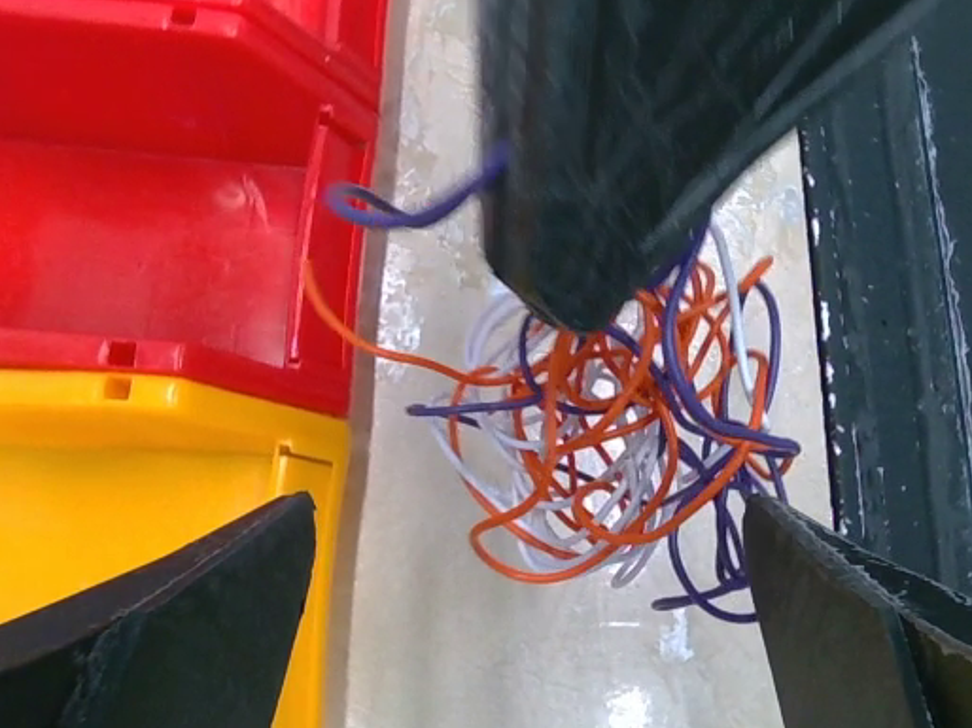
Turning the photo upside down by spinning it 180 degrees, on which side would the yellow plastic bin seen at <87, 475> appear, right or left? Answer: right
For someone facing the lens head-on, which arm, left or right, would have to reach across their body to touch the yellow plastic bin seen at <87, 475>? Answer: left
